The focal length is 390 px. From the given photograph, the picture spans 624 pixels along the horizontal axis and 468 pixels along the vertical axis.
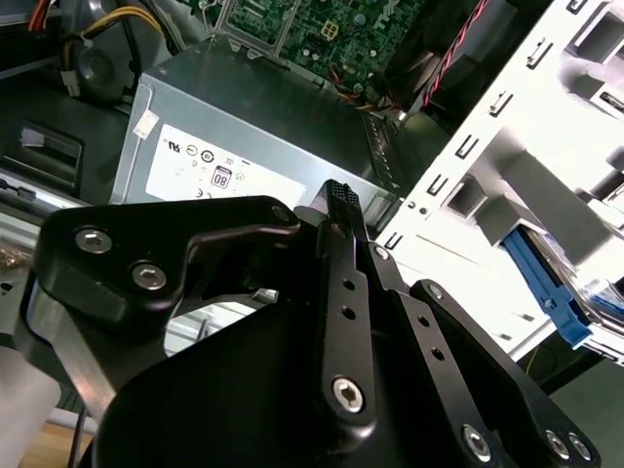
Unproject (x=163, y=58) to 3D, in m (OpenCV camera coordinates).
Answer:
(-0.120, -0.142, 0.312)

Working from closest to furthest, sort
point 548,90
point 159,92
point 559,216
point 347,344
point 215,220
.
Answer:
point 347,344
point 215,220
point 159,92
point 559,216
point 548,90

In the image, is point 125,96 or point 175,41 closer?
point 175,41

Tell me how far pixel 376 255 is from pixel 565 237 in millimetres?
208

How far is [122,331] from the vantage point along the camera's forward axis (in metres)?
0.069

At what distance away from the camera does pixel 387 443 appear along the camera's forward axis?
67mm

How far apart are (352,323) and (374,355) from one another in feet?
0.037

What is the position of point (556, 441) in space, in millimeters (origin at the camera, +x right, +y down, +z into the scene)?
(50, 42, 77)

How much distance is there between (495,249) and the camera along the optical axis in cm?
41.8

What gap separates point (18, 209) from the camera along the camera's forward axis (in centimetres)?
20.8

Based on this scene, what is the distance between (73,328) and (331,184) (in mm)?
112

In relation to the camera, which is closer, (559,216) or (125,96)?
(559,216)

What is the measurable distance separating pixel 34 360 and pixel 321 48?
0.912 ft

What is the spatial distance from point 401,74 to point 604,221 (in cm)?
16.3

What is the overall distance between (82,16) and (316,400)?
1.155 feet

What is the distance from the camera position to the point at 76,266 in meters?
0.067

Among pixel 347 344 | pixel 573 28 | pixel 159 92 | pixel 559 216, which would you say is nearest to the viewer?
pixel 347 344

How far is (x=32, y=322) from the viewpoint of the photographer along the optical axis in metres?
0.077

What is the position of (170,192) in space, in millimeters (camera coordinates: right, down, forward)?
(-77, -22, 210)

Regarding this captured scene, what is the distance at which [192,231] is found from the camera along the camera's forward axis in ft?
0.295

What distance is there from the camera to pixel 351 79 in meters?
0.307

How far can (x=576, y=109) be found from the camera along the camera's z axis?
32.7cm
